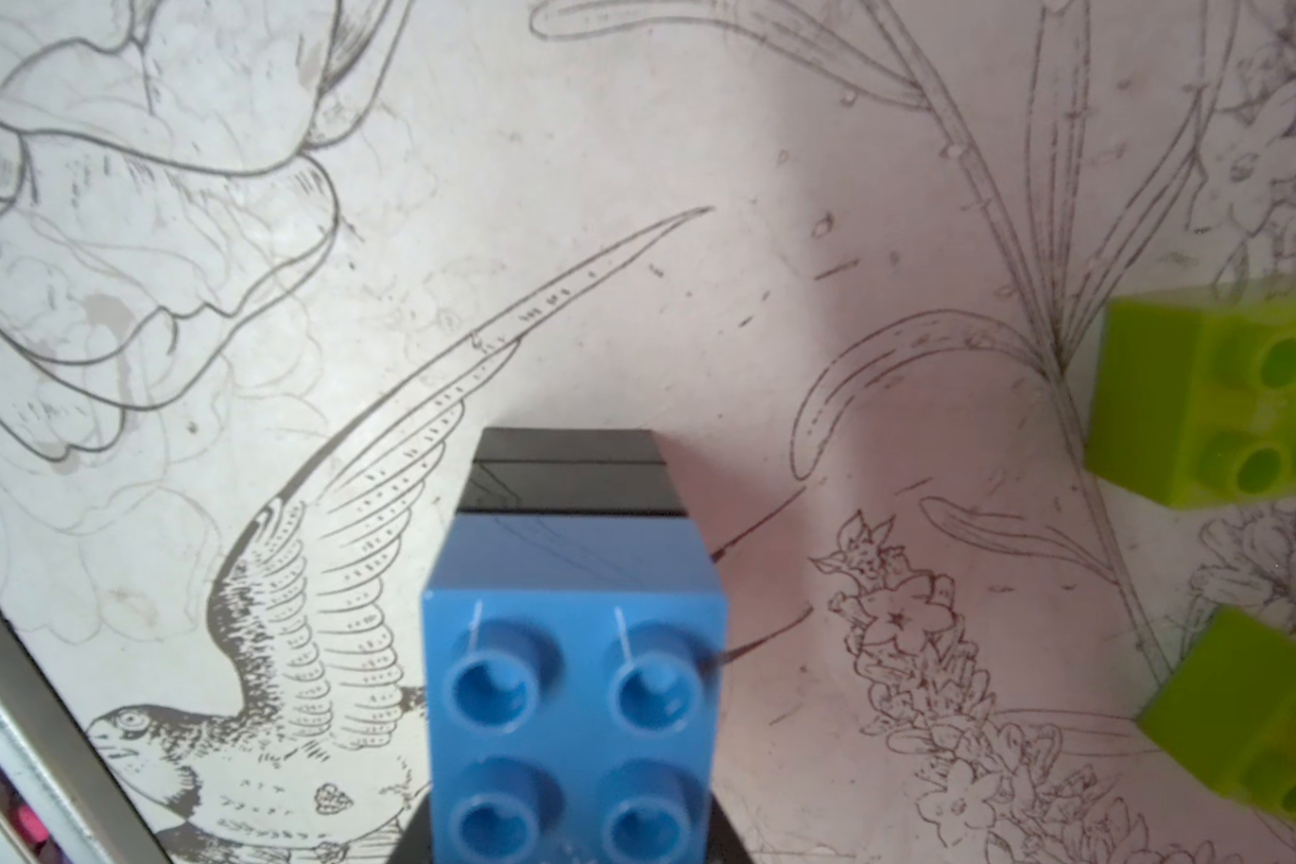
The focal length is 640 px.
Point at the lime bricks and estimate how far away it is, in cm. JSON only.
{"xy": [1246, 392], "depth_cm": 9.9}
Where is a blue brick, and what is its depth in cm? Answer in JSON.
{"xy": [573, 674], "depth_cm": 6.7}
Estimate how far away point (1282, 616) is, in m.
0.14
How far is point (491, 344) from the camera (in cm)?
11.6
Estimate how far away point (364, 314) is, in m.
0.11
